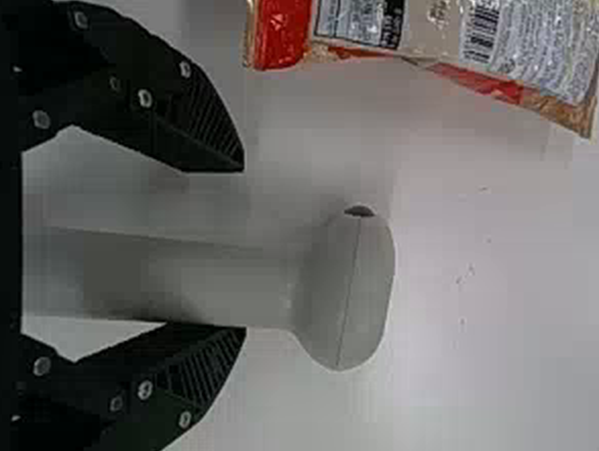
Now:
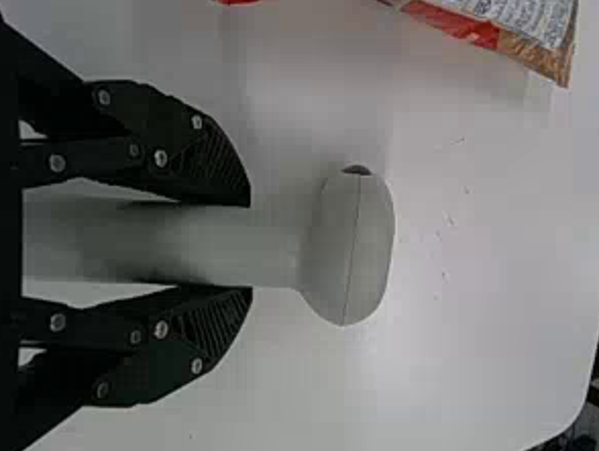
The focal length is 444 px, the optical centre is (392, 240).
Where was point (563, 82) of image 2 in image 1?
[585, 133]
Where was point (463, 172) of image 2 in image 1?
[484, 221]
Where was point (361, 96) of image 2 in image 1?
[385, 149]
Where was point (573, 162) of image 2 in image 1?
[595, 209]
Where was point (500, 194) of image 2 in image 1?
[520, 242]
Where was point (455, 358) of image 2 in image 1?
[472, 406]
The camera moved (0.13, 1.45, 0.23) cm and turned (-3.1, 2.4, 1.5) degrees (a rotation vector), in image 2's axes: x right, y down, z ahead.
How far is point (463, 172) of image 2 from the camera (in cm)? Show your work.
Match in image 1: (484, 221)
Lens distortion: small
With the camera's turn undone = (484, 221) rotated by (3.1, -2.4, -1.5) degrees = (464, 195)
Disparity in y = 195 - 172 = 23 px
Pixels from centre = 195 - 240 = -45 px
Depth = (focal length * move down - pixels from centre * move ahead) / disparity = (444 * 1.45 - (-45) * 0.23) / 23 = (643.8 - (-10.35)) / 23 = 654.15 / 23 = 28.4 cm
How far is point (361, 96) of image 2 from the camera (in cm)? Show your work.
Match in image 1: (385, 149)
Lens distortion: small
With the camera's turn undone = (385, 149) rotated by (3.1, -2.4, -1.5) degrees = (363, 124)
Disparity in y = 124 - 96 = 28 px
Pixels from centre = 124 - 240 = -116 px
Depth = (focal length * move down - pixels from centre * move ahead) / disparity = (444 * 1.45 - (-116) * 0.23) / 28 = (643.8 - (-26.68)) / 28 = 670.48 / 28 = 23.9 cm
